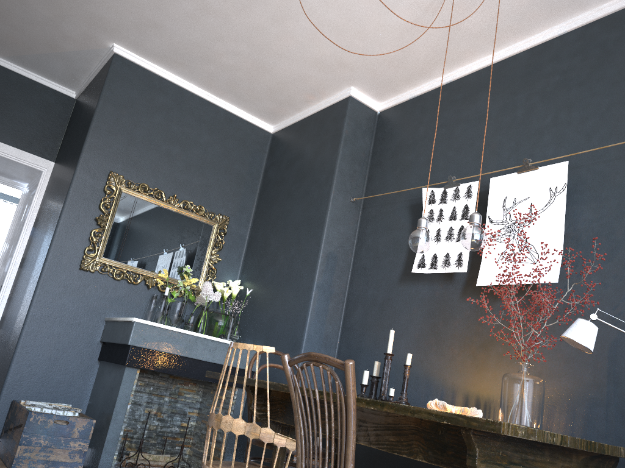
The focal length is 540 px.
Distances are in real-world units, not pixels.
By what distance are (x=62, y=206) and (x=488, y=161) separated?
292 cm

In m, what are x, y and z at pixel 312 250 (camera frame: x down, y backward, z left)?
(0.06, -3.90, 0.00)

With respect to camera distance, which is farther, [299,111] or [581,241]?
[299,111]

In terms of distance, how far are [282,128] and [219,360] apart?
86.3 inches

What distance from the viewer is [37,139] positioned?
4854mm

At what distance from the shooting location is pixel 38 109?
4886mm

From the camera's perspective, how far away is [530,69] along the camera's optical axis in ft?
10.6

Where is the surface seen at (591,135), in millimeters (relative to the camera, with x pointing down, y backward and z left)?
(-551, -2779, -1431)

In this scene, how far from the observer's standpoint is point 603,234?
256cm

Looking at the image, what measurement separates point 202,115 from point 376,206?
1750mm

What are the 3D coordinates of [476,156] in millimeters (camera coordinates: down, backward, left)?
(-532, -3353, -1015)

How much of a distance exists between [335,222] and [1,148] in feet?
9.82

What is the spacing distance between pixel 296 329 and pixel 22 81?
11.1 feet

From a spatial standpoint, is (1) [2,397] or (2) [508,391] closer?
(2) [508,391]

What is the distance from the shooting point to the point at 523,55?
331 cm

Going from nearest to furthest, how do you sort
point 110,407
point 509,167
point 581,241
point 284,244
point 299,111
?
point 581,241 → point 509,167 → point 110,407 → point 284,244 → point 299,111

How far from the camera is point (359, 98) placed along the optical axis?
4186 mm

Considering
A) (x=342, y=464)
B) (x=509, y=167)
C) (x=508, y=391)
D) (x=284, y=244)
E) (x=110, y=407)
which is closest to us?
(x=342, y=464)

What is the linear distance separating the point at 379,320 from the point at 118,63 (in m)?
2.81

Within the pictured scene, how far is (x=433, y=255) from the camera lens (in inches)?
128

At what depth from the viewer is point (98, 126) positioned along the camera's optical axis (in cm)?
406

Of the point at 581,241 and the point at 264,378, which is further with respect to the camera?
the point at 264,378

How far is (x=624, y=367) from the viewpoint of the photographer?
2.31 m
